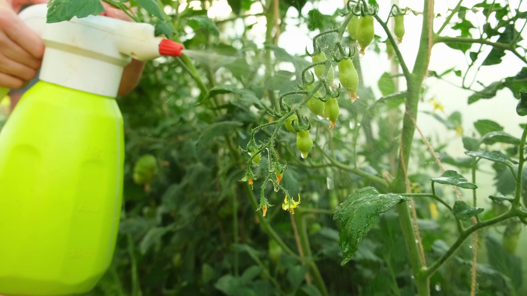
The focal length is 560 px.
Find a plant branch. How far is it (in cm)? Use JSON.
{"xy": [465, 237], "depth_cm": 54.9}
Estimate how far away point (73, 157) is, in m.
0.621
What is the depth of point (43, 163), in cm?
61.3
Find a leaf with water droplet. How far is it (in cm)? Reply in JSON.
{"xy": [361, 217], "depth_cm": 47.8}
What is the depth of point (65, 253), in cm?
62.6
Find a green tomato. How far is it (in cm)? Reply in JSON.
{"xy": [349, 77], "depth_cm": 50.8}
